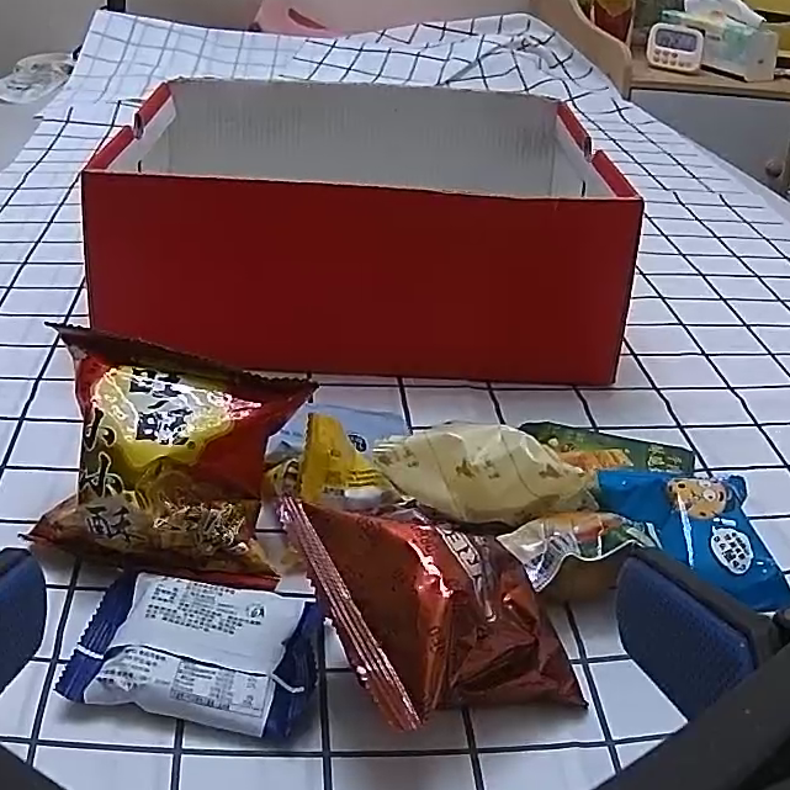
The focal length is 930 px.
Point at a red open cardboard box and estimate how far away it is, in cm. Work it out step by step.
Position in the image: (362, 281)
Endpoints: (80, 216), (639, 243)
Apparent size = √((639 - 80)² + (243 - 216)²) = 560 px
Physical size ≈ 27.9 cm
Depth = focal length · physical size / apparent size = 930 · 27.9 / 560 = 46.3 cm
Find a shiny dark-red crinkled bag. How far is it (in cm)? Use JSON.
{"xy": [443, 602], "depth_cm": 26.0}
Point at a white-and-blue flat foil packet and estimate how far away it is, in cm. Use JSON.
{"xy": [196, 657], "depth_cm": 29.1}
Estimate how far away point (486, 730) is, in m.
0.286
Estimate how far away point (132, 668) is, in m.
0.286
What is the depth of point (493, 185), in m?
0.646
